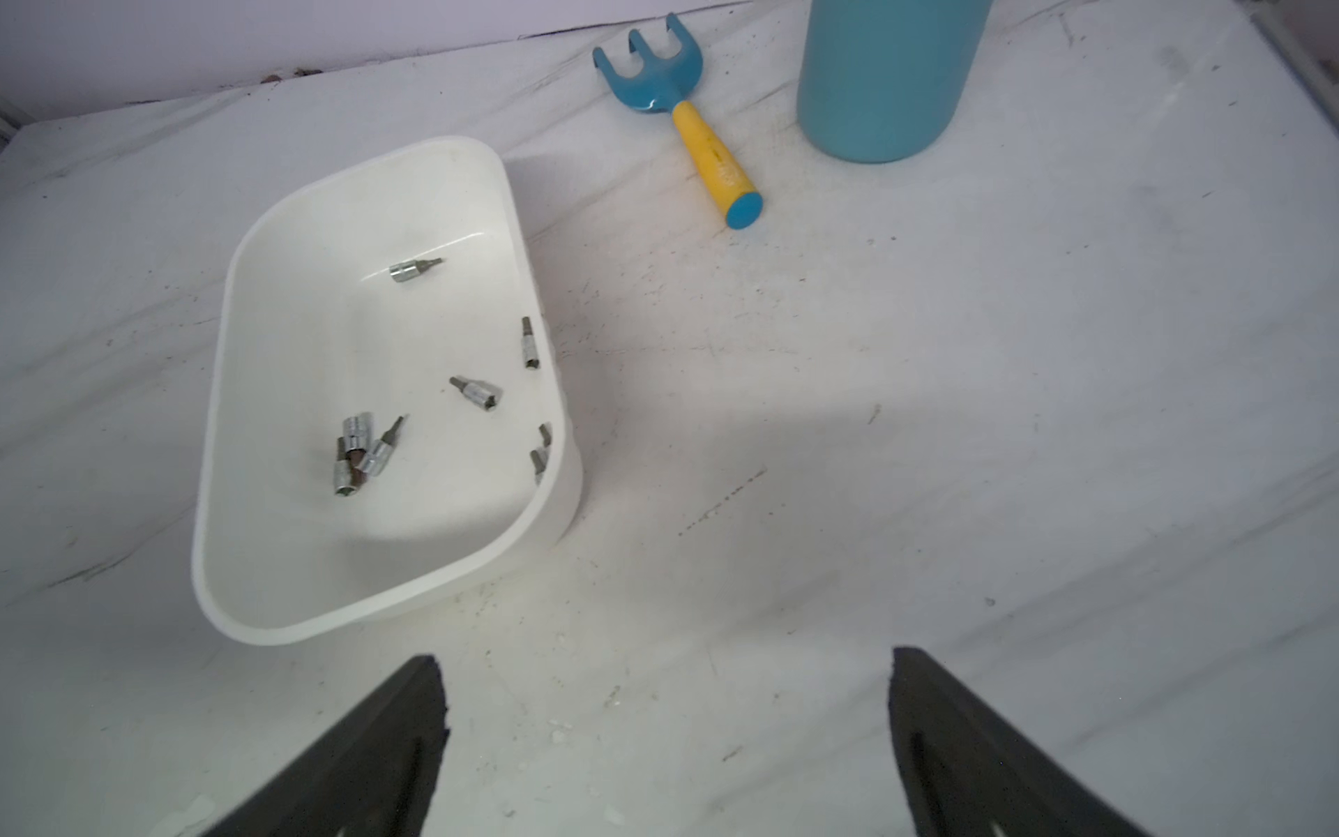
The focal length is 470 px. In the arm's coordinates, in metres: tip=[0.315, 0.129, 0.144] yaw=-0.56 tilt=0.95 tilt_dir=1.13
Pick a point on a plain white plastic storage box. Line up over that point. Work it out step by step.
Plain white plastic storage box: pixel (337, 341)
Going straight down, the gripper lands at: (711, 671)
Offset right in the picture ≈ -0.237 m
Offset up in the picture ≈ 0.177 m
Picture right, in the arm's axes = (cos(yaw), sin(yaw)) = (cos(-0.56), sin(-0.56)) = (0.847, -0.531)
Picture up, in the arm's axes = (-sin(yaw), cos(yaw)) = (0.531, 0.847)
Move = offset right × picture right + offset up × picture up = -0.237 × (0.847, -0.531) + 0.177 × (0.531, 0.847) = (-0.107, 0.276) m
Target = tip + move = (0.315, 0.129) + (-0.107, 0.276) = (0.208, 0.405) m
Length of the move = √((-0.107)² + 0.276²) = 0.296 m
Lined up before moving (within 0.02 m)? 0.296 ≥ 0.02, so no
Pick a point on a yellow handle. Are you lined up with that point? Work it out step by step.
Yellow handle: pixel (732, 190)
Going straight down, the gripper lands at: (711, 671)
Offset right in the picture ≈ 0.025 m
Offset up in the picture ≈ 0.242 m
Picture right, in the arm's axes = (cos(yaw), sin(yaw)) = (cos(-0.56), sin(-0.56)) = (0.847, -0.531)
Picture up, in the arm's axes = (-sin(yaw), cos(yaw)) = (0.531, 0.847)
Move = offset right × picture right + offset up × picture up = 0.025 × (0.847, -0.531) + 0.242 × (0.531, 0.847) = (0.150, 0.192) m
Target = tip + move = (0.315, 0.129) + (0.150, 0.192) = (0.465, 0.321) m
Length of the move = √(0.150² + 0.192²) = 0.244 m
Lined up (within 0.02 m)? 0.244 ≥ 0.02, so no
